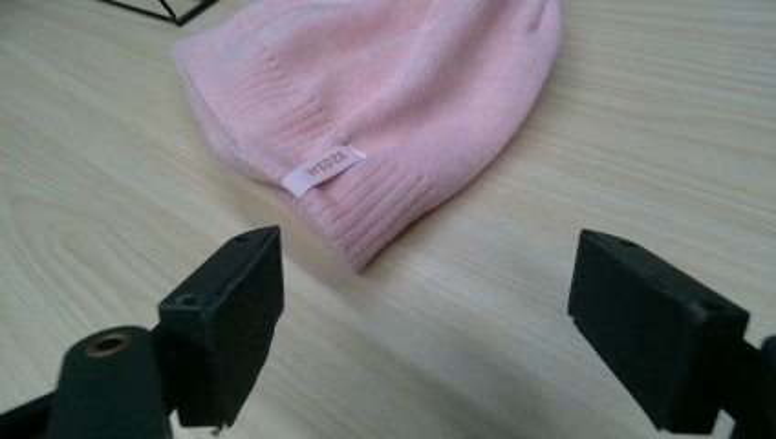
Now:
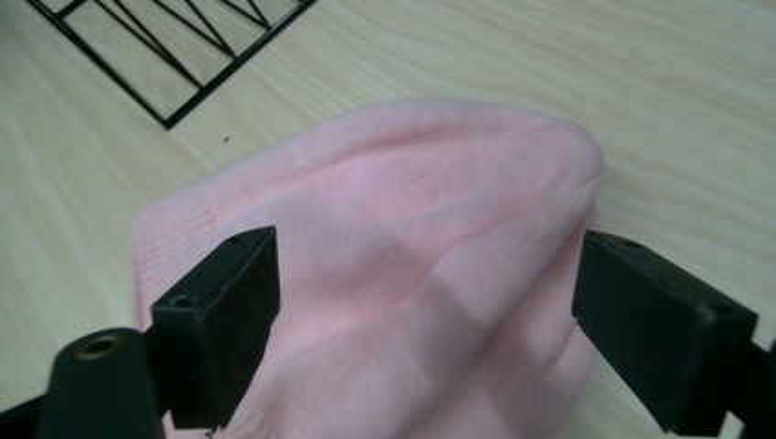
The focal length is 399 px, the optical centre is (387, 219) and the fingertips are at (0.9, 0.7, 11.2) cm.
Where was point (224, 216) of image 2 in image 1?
[252, 25]
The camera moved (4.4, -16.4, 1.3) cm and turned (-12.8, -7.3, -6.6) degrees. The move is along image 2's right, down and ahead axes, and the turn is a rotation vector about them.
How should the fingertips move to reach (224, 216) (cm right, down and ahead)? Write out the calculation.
Match in image 1: (252, 25)
Lens distortion: small
Without the rotation = (252, 25) rotated by (12.8, 7.3, 6.6) degrees = (322, -105)
Shift in y = -105 - 216 = -321 px
Pixels from centre = -105 - 219 = -324 px
Depth = (focal length * move down - pixels from centre * move ahead) / shift = (399 * (-16.4) - (-324) * 1.3) / (-321) = (-6543.6 - (-421.2)) / (-321) = -6122.4 / (-321) = 19.1 cm
Right of the camera = (x - centre x) * depth / focal length = (224 - 387) * 19.1 / 399 = -7.8 cm
Down from the camera = (y - centre y) * depth / focal length = (216 - 219) * 19.1 / 399 = -0.1 cm
Offset = (right, down, depth) - fingertips = (-7.8, -0.1, 19.1) - (0.9, 0.7, 11.2) = (-8.7, -0.8, 7.9) cm
Between the fingers? no
